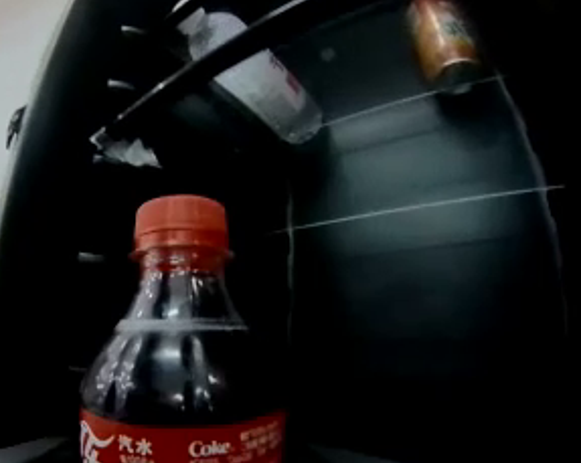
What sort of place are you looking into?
I'm looking into a dark compartment with a shelf, which looks like the inside of a small fridge or cabinet.
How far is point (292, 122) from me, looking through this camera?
389 millimetres.
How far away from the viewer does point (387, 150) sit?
369 millimetres.
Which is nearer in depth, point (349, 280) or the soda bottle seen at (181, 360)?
The soda bottle seen at (181, 360).
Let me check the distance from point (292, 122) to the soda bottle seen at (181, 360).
370 millimetres.
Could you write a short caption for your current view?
A red-capped Coke bottle stands in a dark, shelved compartment with other drinks above it.
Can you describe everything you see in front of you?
A plastic bottle of dark cola with a red cap and a red label stands close to me in the foreground. Above it, a clear bottle with a pale label lies on its side on a shelf, and an orange-brown can is at the upper right. The space around them is dark, with a pale area outside at the left edge.
